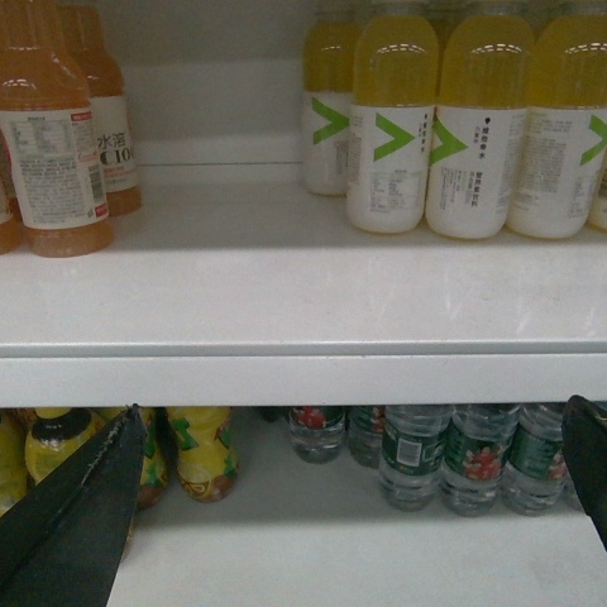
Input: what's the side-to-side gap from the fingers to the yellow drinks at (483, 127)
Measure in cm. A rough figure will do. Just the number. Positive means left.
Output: -12
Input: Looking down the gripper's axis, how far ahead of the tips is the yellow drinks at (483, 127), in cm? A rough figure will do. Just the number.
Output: 30
